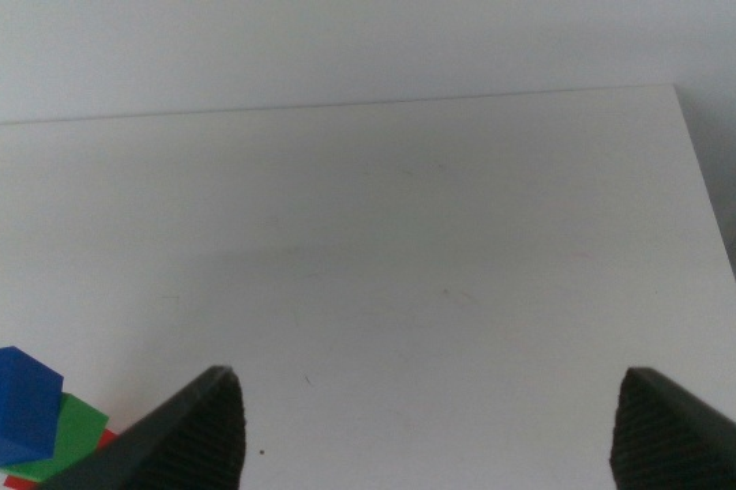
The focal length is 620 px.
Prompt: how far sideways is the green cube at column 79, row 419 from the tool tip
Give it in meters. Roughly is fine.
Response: Left: 0.20 meters

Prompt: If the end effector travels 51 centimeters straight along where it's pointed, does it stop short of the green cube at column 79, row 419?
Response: No

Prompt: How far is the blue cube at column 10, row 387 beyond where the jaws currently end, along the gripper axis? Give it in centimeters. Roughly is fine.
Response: 19 centimeters

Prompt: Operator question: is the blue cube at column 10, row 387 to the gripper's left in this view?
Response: Yes

